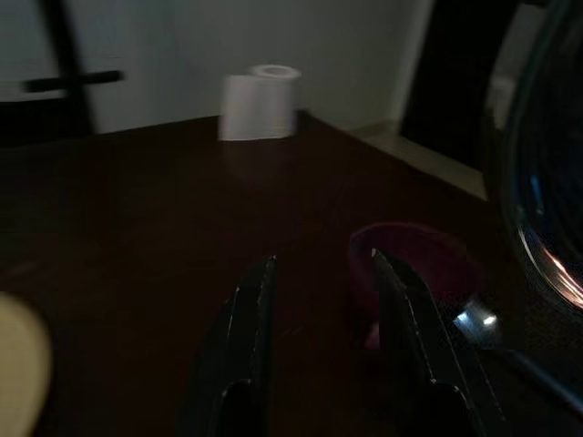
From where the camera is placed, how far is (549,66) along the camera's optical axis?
13.3 cm

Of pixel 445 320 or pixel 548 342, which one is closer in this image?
pixel 445 320

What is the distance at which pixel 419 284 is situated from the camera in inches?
3.44

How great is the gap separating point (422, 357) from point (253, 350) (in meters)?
0.03

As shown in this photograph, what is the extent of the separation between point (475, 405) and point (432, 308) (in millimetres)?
21

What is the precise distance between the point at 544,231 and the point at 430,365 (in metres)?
0.14

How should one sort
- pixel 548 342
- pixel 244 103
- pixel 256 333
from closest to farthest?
1. pixel 256 333
2. pixel 548 342
3. pixel 244 103

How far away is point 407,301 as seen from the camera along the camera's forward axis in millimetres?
82

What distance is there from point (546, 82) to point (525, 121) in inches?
0.67

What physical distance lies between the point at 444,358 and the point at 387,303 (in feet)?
0.07

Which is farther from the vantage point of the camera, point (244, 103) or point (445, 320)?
point (244, 103)

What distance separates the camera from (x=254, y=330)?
2.96 inches

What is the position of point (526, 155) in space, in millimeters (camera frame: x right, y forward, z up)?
(93, 149, 25)

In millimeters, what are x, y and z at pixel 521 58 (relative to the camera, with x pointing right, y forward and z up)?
(73, 120, 52)

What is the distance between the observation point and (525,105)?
127 mm

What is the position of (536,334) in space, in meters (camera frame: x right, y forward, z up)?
(0.158, 0.243, -0.076)

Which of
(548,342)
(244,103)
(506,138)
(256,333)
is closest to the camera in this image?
(256,333)

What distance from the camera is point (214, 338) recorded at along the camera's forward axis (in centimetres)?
7.4

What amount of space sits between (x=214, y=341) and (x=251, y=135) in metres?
0.49

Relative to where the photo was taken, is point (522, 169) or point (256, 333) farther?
point (522, 169)

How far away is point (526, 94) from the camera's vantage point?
123 millimetres

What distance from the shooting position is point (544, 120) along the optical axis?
14.2cm

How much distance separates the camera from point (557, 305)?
0.17 m
